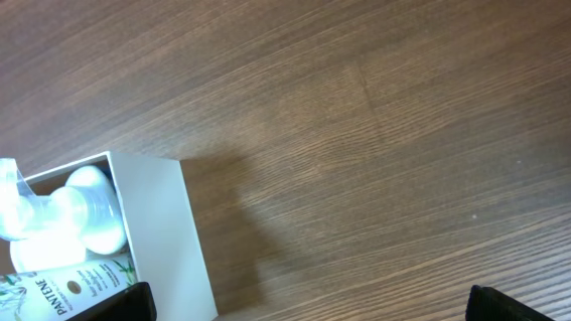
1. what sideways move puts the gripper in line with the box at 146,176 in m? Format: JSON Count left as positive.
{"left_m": 0.169}
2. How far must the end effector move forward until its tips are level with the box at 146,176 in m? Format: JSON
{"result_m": 0.215}
